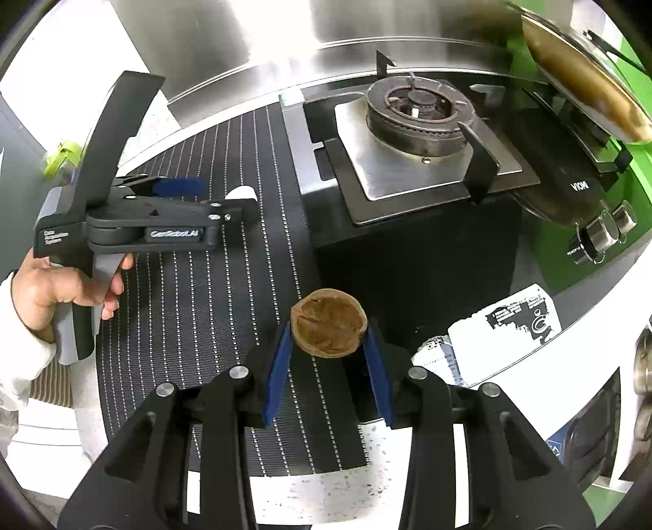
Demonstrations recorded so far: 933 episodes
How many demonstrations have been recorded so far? So far, 933 episodes have been recorded.
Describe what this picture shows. A wide-angle view of a kitchen counter shows a gas stove, a dark mat with dashed white lines, a round brown object between blue-padded gripper fingers, and a person's hand holding another gripper device.
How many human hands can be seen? One hand
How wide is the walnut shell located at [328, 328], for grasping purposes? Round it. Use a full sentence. The walnut shell located at [328, 328] has a width of 0.04 metres.
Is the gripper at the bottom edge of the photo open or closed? Partly open
